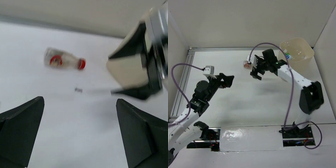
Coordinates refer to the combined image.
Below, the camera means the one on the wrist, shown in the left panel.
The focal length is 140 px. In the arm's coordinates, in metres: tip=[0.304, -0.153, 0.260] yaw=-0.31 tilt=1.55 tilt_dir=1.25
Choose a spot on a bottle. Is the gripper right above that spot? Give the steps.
Bottle: pixel (62, 62)
Going straight down, the gripper lands at: (35, 149)
Error right in the picture ~ 0.021 m
Error up in the picture ~ 0.272 m
Picture right, in the arm's axes = (cos(yaw), sin(yaw)) = (cos(-0.31), sin(-0.31)) = (0.952, -0.305)
Picture up, in the arm's axes = (-sin(yaw), cos(yaw)) = (0.305, 0.952)
Move = error right * picture right + error up * picture up = 0.021 * (0.952, -0.305) + 0.272 * (0.305, 0.952) = (0.103, 0.253) m
Target = tip + move = (0.304, -0.153) + (0.103, 0.253) = (0.407, 0.100) m
Distance to move = sqrt(0.103**2 + 0.253**2) = 0.273 m
Lined up (within 0.02 m)? 0.273 >= 0.02, so no
